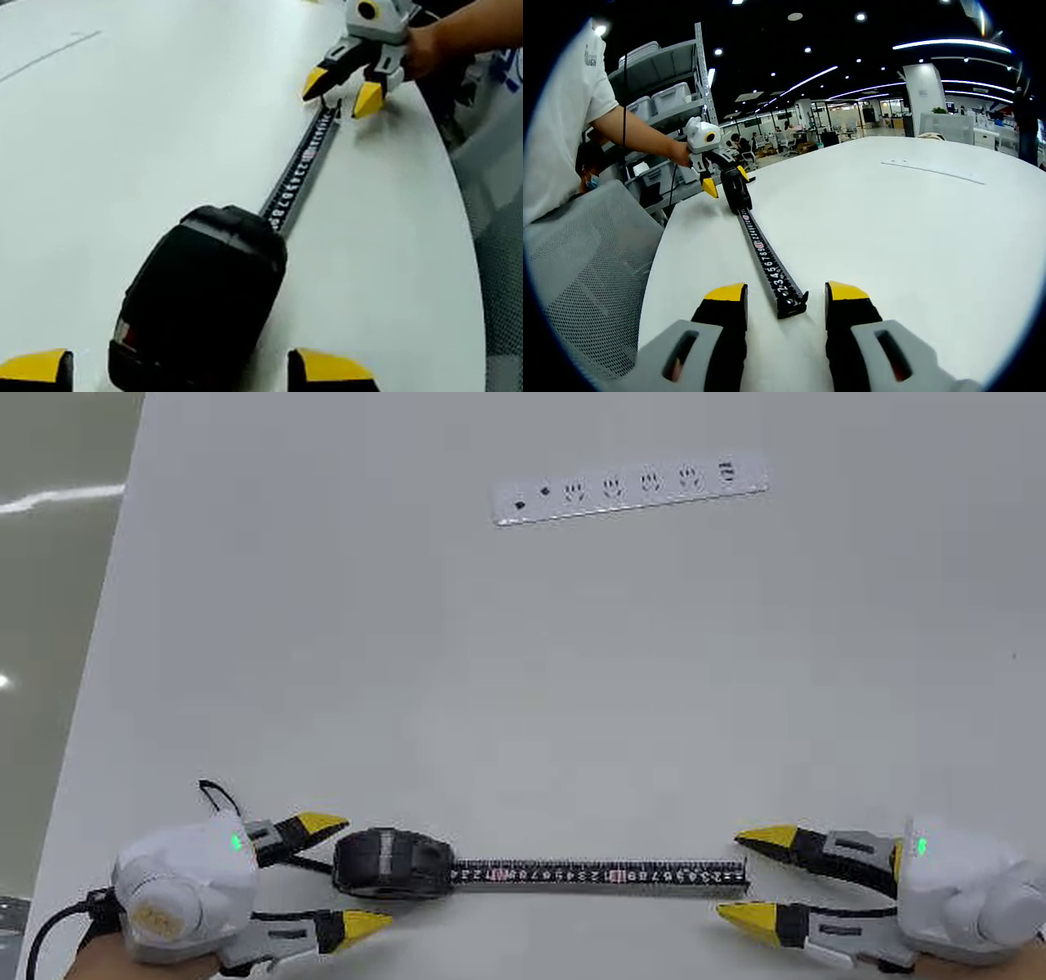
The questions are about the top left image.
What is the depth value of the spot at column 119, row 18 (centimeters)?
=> 55.0 centimeters
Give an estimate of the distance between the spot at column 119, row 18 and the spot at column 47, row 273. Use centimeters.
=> 58.9 centimeters
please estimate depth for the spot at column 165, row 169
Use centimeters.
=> 24.4 centimeters
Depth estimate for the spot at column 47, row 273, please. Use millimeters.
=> 156 millimeters
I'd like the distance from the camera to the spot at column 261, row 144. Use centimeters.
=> 29.5 centimeters
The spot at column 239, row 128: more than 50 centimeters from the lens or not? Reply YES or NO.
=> NO
